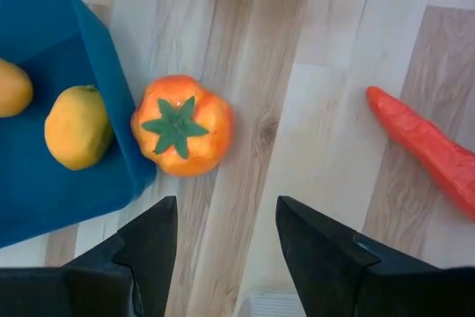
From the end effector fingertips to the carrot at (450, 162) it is 0.19 m.
